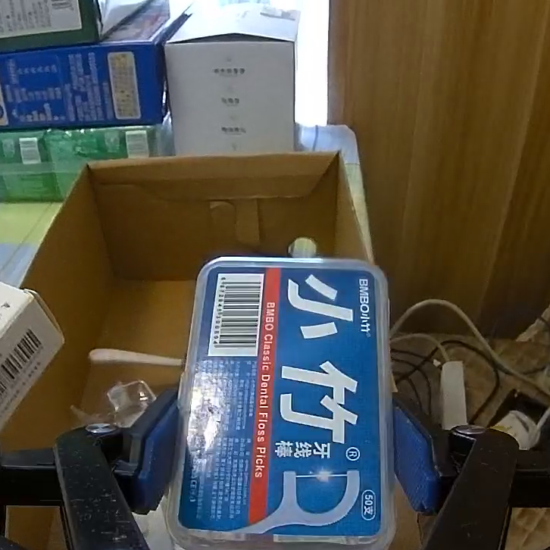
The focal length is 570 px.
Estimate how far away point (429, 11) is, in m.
0.672
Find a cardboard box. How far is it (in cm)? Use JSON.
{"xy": [229, 60], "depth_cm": 54.0}
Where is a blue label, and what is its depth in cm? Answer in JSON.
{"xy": [283, 439], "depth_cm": 12.0}
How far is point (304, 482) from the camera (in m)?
0.114
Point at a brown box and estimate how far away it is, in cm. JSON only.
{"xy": [115, 268], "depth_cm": 51.3}
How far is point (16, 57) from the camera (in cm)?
52.6
